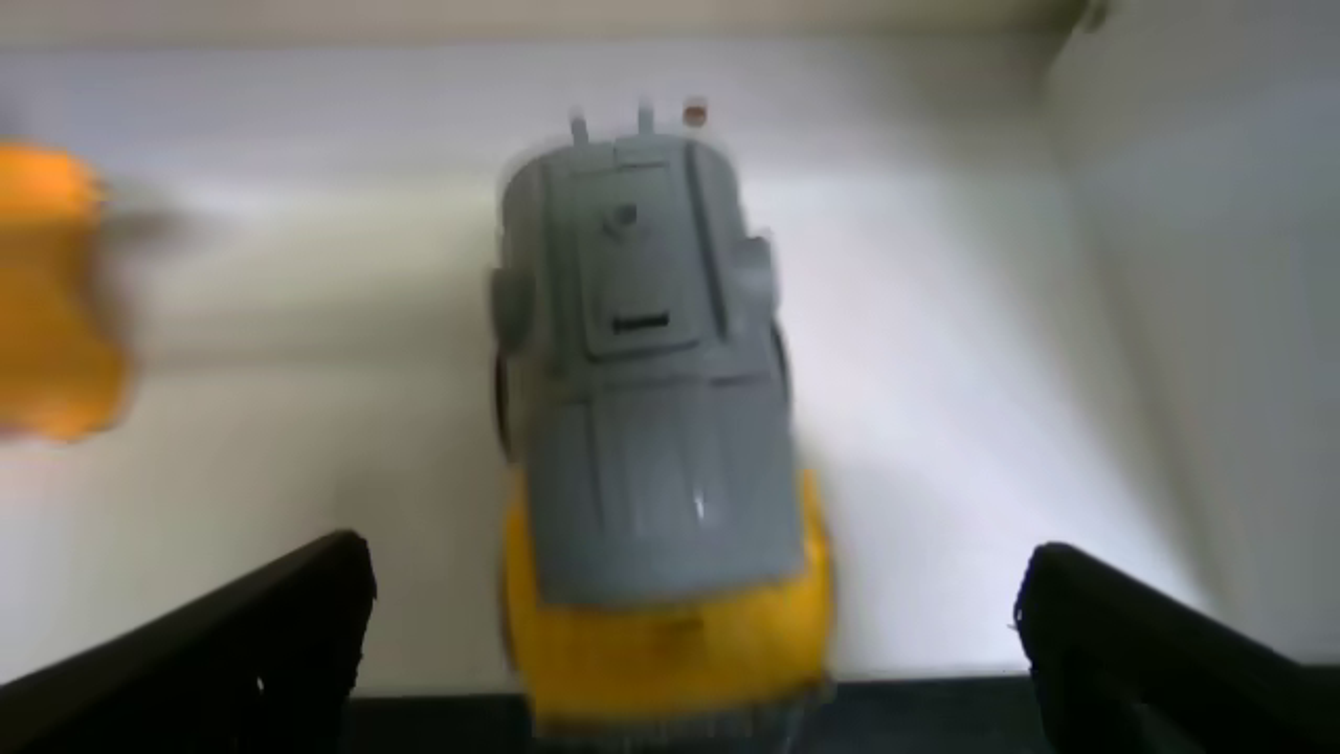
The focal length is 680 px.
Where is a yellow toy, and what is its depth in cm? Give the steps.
Position in the image: (63, 365)
Edges: (63, 156), (63, 438)
Size in pixels = 438 - 156 = 282 px
Physical size ~ 6.7 cm
Depth = focal length * physical size / size in pixels = 680 * 6.7 / 282 = 16.2 cm
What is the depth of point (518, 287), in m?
0.11
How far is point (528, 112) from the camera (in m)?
0.21
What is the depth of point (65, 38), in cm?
21.7
